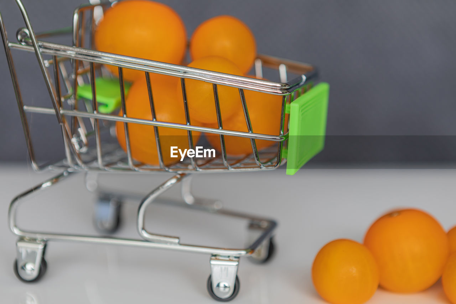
Operator: Between the cart lower frame at x=218, y=258 and the green plastic flap at x=306, y=127, what's the distance in mm?
Robot: I'd say 71 mm.
Operator: What's the range from the camera to the horizontal wire bar at x=170, y=68 in mm?
Robot: 297 mm, roughly.
Operator: Tell me the distance between the camera and the orange in cart at x=163, y=114. (Unit: mm)
Robot: It's roughly 315 mm from the lens.
Operator: What's the camera's distance to the green plastic flap at x=306, y=127 in mm?
Robot: It's about 317 mm away.
Operator: Tell me if the cart leg at x=147, y=203 is nearer to the camera than 200 mm. Answer yes or no.
Robot: No
Operator: What's the distance to the cart lower frame at x=218, y=258 from the camera position in mm?
Robot: Around 324 mm.
